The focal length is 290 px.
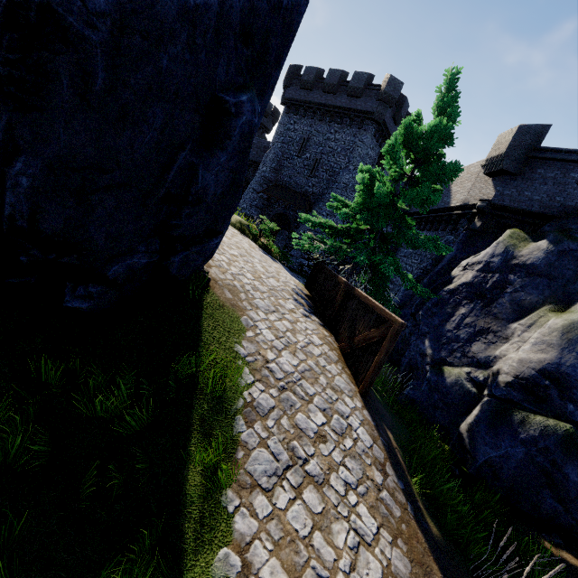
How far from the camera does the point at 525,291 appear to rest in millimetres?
9719

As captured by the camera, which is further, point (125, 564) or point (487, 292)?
point (487, 292)

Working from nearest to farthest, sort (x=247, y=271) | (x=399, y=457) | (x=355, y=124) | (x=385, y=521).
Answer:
(x=385, y=521) → (x=399, y=457) → (x=247, y=271) → (x=355, y=124)

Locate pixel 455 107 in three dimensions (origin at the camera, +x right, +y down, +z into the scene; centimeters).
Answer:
(614, -667, 1065)

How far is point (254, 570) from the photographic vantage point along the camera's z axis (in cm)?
320

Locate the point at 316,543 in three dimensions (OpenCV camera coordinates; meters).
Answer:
(0.34, 3.18, 3.62)

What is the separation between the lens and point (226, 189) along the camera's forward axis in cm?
429

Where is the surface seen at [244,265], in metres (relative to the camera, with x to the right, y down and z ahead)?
(-1.45, -0.78, 9.38)

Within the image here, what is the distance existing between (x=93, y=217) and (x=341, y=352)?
642 cm

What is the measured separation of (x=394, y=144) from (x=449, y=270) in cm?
632

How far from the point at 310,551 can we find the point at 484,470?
256 inches

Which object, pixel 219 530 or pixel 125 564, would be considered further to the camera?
pixel 219 530

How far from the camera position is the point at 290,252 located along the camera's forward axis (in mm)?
27031

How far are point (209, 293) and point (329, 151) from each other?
24051mm

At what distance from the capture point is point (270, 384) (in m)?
5.43

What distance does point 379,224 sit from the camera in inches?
399

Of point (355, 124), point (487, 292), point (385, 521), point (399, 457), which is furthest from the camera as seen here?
point (355, 124)

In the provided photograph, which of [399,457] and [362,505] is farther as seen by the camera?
[399,457]

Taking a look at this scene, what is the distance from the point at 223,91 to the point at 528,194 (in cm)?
1406

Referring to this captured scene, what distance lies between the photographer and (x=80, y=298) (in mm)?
4520

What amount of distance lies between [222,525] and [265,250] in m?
12.0

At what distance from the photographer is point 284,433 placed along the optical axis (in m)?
4.72

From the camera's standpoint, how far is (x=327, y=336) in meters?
8.25
